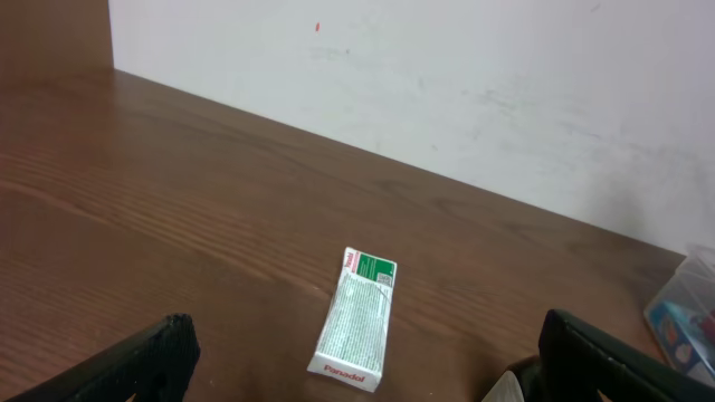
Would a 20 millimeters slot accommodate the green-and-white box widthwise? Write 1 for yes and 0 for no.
0

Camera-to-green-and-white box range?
251 millimeters

